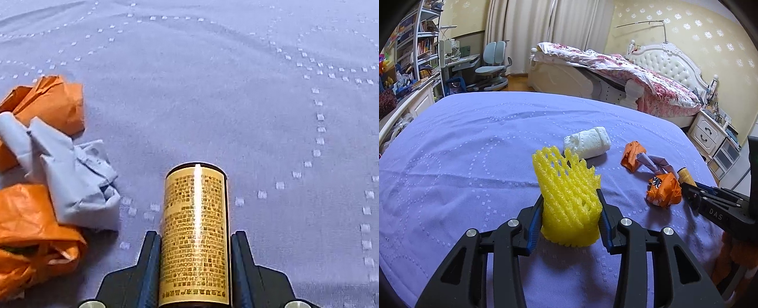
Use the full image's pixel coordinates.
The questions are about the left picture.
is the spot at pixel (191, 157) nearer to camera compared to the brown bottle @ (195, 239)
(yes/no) No.
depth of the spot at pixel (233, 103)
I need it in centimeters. The distance from the camera to the spot at pixel (233, 103) is 17.6 centimeters.
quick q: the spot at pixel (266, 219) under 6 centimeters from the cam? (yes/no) No.
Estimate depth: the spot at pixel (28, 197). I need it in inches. From where the picture was taken, the spot at pixel (28, 197) is about 4.4 inches away.
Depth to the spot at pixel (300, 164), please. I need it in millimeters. The depth of the spot at pixel (300, 164) is 149 millimeters.
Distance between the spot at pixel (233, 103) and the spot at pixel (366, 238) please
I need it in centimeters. The 3D distance between the spot at pixel (233, 103) and the spot at pixel (366, 238) comes to 9.2 centimeters.
